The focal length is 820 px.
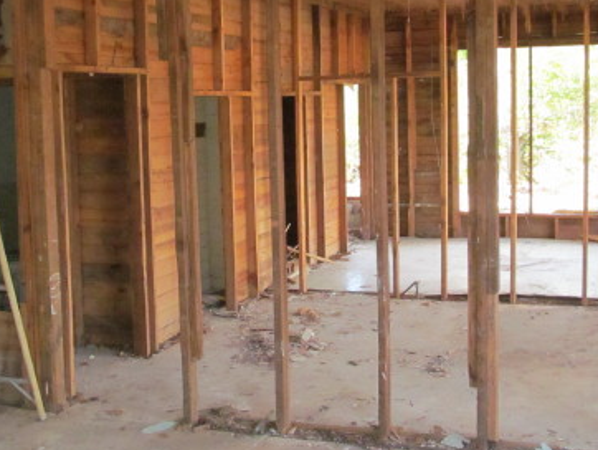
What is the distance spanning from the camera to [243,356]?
5.46 metres

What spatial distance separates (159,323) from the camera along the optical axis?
5719 millimetres

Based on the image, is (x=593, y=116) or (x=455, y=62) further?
(x=593, y=116)

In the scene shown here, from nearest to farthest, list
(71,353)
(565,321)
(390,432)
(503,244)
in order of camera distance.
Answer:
1. (390,432)
2. (71,353)
3. (565,321)
4. (503,244)

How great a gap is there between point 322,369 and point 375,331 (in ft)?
3.25

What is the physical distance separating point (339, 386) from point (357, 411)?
43 cm

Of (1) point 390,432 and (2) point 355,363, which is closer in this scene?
(1) point 390,432

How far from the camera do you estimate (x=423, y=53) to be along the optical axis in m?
10.3

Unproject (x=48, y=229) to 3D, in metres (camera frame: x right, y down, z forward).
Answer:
(-1.30, 0.02, 4.29)

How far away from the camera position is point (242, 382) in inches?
194

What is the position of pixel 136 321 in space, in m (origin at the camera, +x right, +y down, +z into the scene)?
(-1.08, 0.64, 5.53)

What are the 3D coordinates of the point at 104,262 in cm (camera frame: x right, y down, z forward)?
(-134, 25, 571)

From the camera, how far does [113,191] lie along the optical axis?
5.59 m

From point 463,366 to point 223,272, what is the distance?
2.65 m

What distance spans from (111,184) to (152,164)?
330mm

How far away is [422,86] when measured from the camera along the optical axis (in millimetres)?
10249

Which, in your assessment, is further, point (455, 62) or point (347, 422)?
point (455, 62)

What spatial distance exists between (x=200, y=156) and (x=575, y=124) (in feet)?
23.4

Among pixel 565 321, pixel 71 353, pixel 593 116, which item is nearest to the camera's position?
pixel 71 353

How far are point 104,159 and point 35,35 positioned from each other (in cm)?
150

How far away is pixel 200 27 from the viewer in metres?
6.17

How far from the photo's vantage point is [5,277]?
13.3ft

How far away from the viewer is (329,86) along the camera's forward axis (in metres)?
9.09
